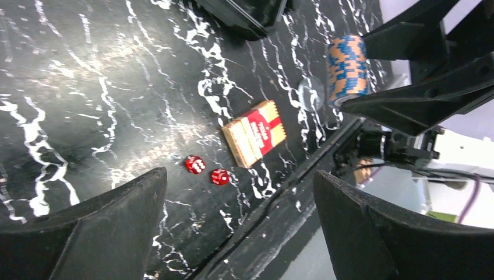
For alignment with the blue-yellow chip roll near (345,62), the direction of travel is right.
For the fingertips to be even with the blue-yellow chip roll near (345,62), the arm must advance 13.6 centimetres.
